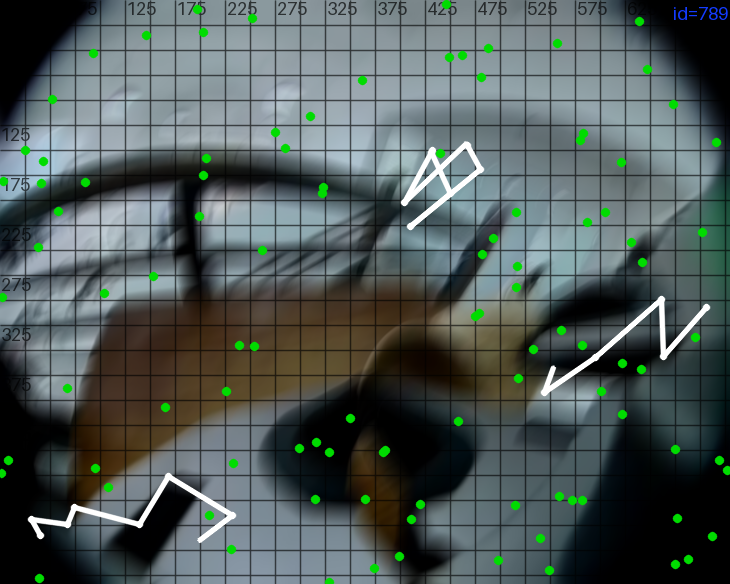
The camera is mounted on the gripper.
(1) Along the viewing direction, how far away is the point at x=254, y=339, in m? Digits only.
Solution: 0.28
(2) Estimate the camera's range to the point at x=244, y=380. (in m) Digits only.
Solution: 0.21
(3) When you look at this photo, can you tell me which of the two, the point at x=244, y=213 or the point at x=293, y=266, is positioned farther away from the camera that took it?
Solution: point at x=293, y=266
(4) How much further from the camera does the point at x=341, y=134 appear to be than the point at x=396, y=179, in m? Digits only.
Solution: 0.96
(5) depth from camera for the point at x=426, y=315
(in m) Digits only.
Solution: 0.52
